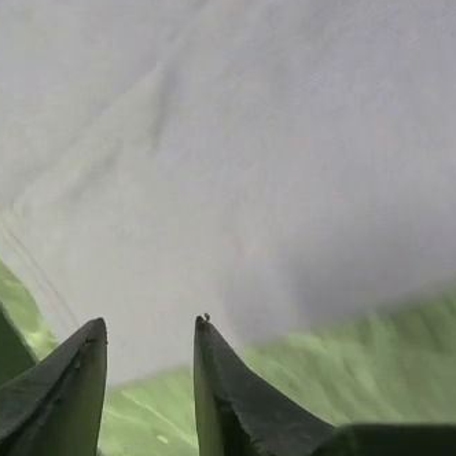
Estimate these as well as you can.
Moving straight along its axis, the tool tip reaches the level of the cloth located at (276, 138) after 2.1 in.
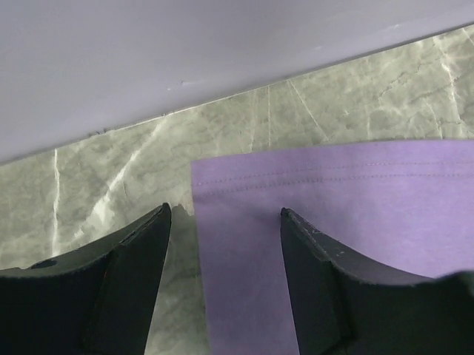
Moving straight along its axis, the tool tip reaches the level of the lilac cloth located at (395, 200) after 0.3 in.
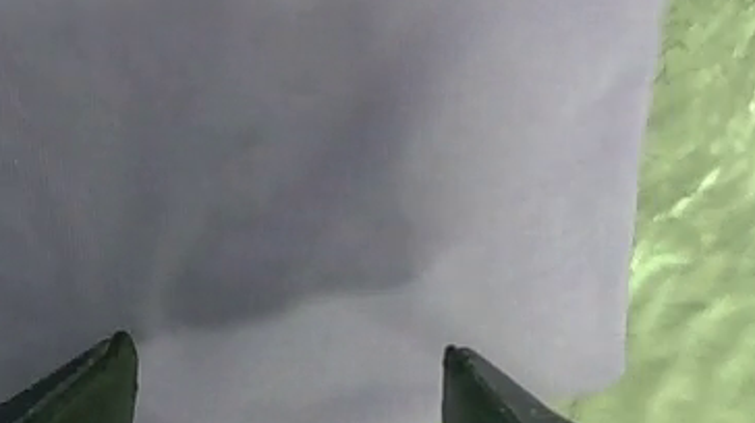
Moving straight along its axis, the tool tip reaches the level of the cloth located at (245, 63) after 1.8 in.
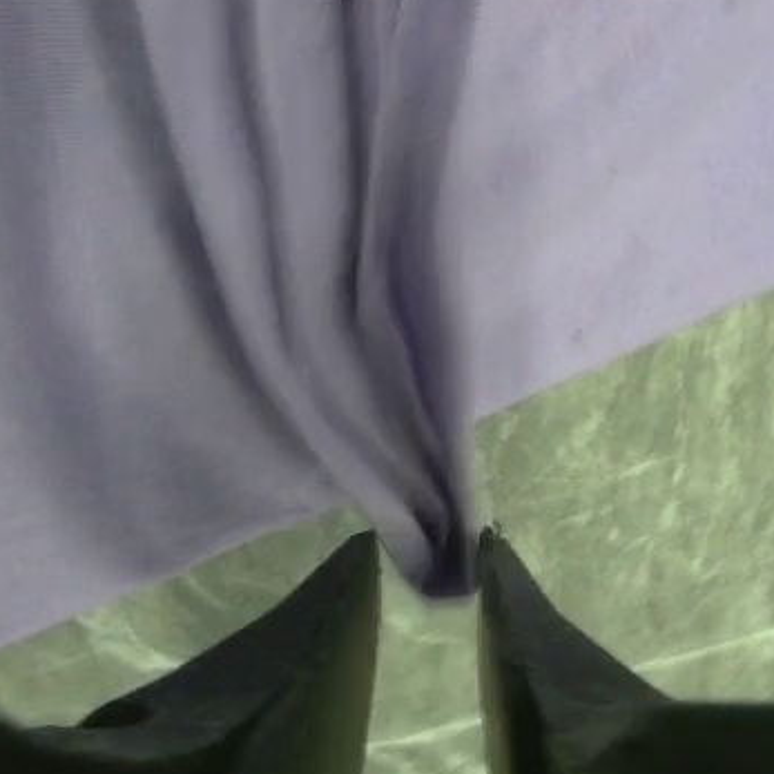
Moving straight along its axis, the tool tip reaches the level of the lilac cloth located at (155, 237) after 1.4 in.
